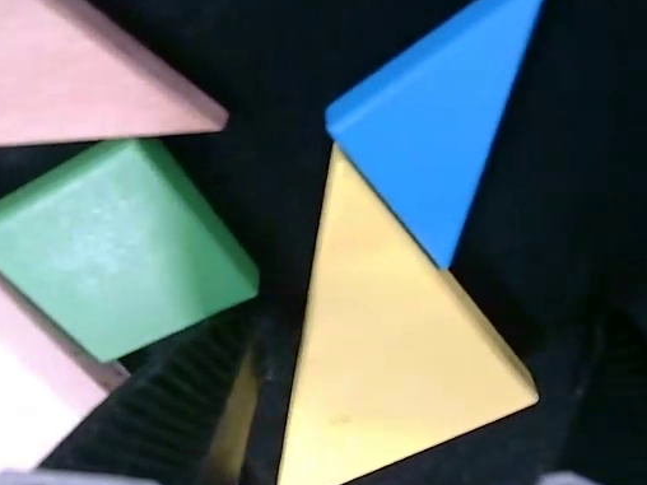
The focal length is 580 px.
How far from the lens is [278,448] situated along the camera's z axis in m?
0.14

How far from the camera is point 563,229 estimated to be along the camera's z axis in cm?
10.2

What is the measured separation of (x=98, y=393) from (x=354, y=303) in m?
0.06

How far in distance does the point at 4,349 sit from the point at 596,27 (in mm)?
116

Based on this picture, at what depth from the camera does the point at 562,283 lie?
110 millimetres

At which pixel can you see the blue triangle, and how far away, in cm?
(436, 120), 8.0 cm

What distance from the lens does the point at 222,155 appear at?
0.299ft

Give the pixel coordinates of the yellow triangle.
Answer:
(386,362)

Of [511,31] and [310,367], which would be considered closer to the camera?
[511,31]

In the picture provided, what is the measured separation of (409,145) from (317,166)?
0.02 m

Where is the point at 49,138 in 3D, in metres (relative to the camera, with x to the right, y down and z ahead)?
(-0.039, -0.015, 0.082)

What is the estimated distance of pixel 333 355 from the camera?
10.9 cm

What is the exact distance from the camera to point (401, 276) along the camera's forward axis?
97 millimetres

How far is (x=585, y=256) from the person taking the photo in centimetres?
10.6

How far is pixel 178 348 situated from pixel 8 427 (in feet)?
0.19

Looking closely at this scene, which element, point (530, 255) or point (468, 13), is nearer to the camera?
point (468, 13)

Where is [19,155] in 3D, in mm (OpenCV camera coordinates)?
(-48, -14, 91)

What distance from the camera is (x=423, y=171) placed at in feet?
0.28

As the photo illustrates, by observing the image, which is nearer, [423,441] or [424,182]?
[424,182]
